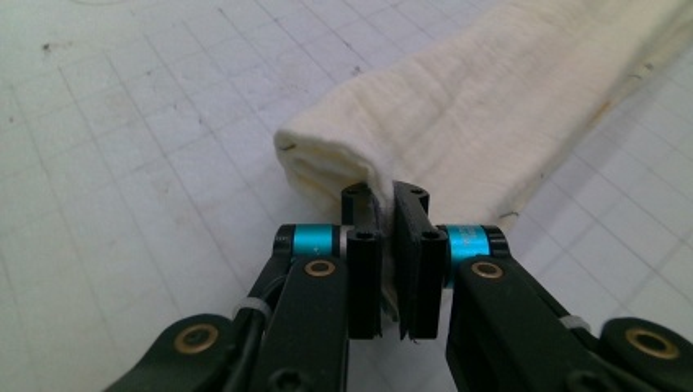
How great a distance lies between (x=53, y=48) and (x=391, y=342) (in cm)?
19.7

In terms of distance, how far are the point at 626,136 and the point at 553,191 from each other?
0.05 metres

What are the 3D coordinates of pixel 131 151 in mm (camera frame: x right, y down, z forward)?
(-85, -18, 139)

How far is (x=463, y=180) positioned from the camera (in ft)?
0.41

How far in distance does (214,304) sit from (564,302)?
0.12 metres

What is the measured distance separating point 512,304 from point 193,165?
4.74 inches

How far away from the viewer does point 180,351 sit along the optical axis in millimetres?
53

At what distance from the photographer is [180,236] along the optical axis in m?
0.12

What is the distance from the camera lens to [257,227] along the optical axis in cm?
12.6

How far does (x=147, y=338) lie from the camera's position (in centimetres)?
10.7

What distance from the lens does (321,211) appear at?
11.4 cm

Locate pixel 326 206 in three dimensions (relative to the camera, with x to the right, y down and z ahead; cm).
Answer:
(-0.7, 0.3, 11.3)

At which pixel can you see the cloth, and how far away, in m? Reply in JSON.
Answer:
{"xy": [491, 106], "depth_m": 0.148}

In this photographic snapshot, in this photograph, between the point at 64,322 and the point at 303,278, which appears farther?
the point at 64,322

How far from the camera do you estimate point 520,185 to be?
0.12 m

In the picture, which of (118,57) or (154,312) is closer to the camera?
(154,312)

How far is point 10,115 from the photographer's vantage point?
0.475 ft

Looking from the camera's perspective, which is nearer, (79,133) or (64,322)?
(64,322)
